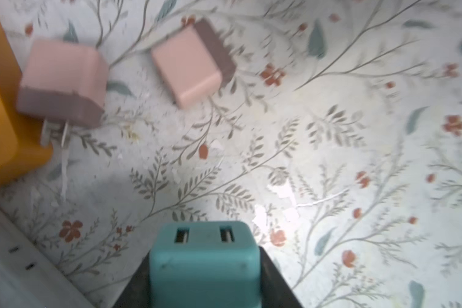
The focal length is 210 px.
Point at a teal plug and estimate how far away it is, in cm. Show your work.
Position in the image: (204, 257)
Endpoints: (150, 275), (260, 272)
Size in the image = √((260 - 150)² + (275 - 272)²) = 110 px
Real size ≈ 3.9 cm
Distance from the camera = focal length · real size / size in the image = 210 · 3.9 / 110 = 7.4 cm
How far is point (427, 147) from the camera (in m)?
0.17
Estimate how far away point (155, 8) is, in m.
0.16
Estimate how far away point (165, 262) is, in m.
0.07
